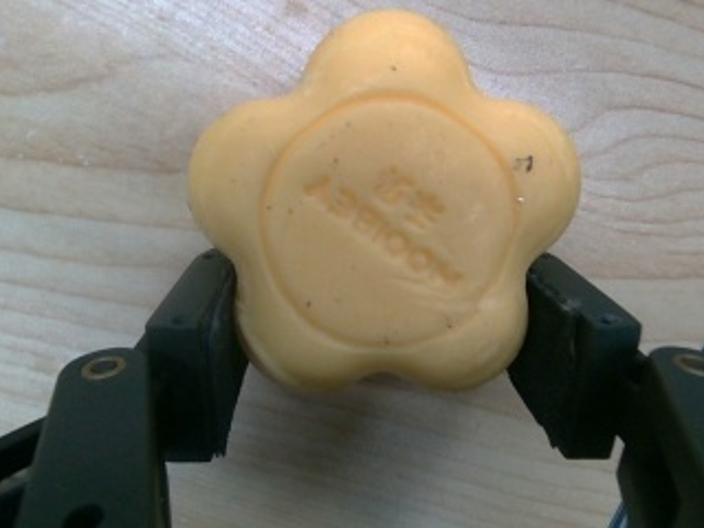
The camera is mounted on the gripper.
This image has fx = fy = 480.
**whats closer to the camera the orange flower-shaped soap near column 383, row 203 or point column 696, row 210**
orange flower-shaped soap near column 383, row 203

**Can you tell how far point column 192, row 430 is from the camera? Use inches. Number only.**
2.8

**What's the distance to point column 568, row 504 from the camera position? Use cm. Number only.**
12.6

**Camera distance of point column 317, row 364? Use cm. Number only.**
7.4

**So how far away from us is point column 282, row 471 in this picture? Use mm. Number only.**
118

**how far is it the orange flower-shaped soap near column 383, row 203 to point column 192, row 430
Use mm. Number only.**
43

